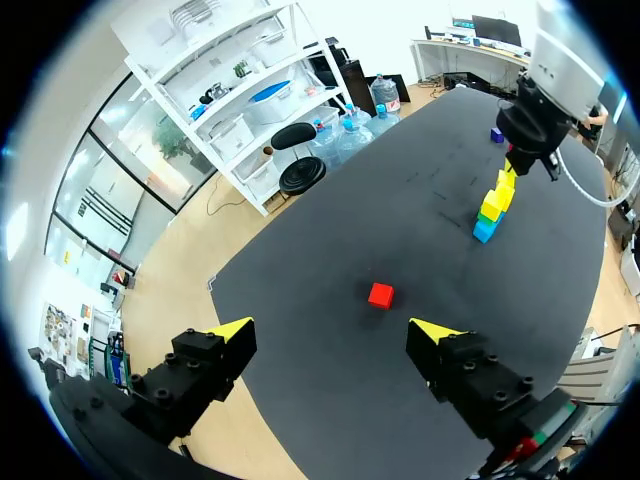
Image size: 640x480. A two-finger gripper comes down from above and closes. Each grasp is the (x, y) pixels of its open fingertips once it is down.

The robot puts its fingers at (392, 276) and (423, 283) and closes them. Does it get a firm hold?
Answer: No

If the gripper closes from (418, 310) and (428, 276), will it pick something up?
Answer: No

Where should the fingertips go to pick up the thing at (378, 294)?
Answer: [[367, 294], [398, 302]]

